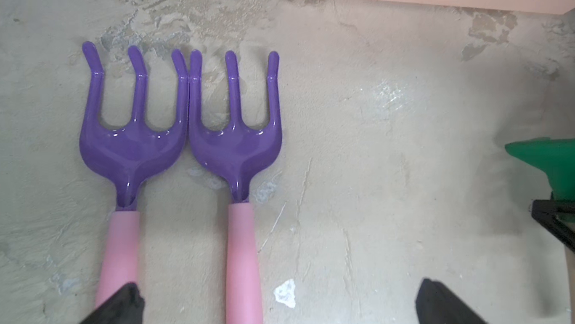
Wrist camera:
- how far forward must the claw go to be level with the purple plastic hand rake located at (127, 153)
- 11.2 centimetres
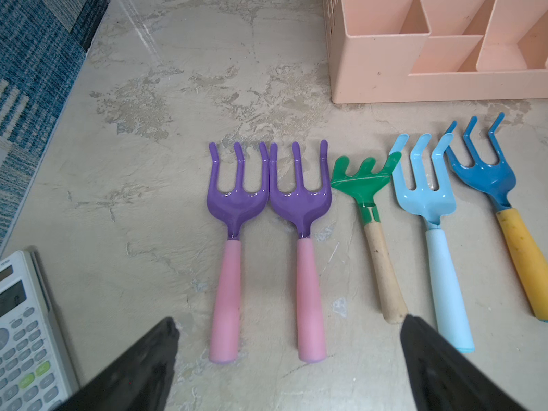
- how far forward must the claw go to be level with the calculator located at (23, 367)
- 5.8 centimetres
